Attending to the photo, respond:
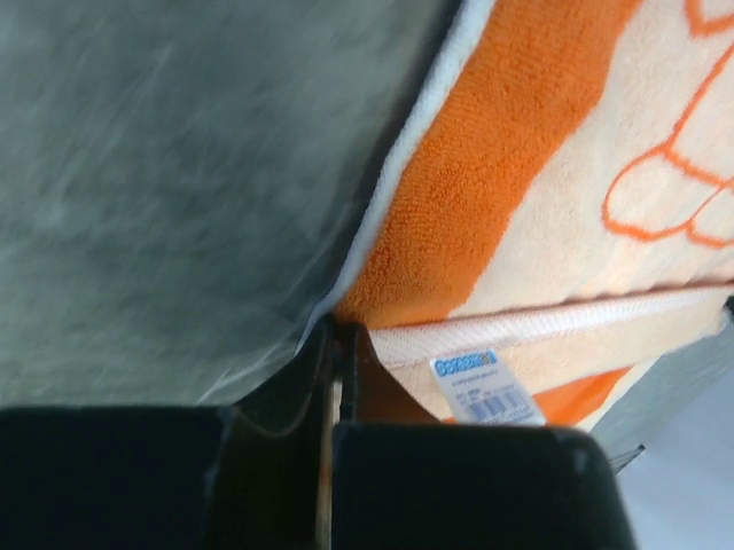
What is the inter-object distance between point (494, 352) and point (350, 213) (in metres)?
0.10

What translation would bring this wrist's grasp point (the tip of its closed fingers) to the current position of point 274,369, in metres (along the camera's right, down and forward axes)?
(-0.026, 0.014, 0.007)

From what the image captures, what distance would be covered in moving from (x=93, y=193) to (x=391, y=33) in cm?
7.2

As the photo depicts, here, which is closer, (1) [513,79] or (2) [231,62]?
(2) [231,62]

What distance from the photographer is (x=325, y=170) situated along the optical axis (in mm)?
113

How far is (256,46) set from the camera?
8.7 centimetres

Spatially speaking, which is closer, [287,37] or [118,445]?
[118,445]

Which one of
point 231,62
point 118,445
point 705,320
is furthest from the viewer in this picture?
point 705,320

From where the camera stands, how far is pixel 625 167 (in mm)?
175

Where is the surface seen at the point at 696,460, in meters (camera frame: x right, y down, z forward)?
(0.515, 0.283, 0.690)

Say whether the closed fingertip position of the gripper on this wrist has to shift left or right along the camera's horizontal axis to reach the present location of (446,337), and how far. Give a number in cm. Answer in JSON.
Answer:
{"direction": "right", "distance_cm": 3.8}

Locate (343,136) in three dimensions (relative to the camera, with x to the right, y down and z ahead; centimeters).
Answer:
(-0.5, -3.4, 10.9)

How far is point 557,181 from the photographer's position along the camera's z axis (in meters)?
0.16

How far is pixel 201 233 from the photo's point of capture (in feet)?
0.36

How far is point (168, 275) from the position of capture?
11.2cm

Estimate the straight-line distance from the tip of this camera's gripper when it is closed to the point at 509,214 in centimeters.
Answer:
7.0

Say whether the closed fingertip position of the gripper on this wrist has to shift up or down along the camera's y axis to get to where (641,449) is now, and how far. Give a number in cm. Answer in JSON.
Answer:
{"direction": "down", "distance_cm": 27.1}

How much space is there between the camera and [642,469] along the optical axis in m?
0.75

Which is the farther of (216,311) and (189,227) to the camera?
(216,311)

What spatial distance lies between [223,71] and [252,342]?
82 mm

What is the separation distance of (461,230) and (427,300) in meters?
0.03

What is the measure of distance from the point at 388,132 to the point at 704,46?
0.400 ft

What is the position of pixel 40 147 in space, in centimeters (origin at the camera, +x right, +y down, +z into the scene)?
(-6.0, -2.4, 8.2)

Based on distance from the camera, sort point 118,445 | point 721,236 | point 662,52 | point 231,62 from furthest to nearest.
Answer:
point 721,236
point 662,52
point 231,62
point 118,445

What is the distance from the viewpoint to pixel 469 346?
0.19 meters

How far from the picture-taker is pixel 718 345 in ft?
1.58
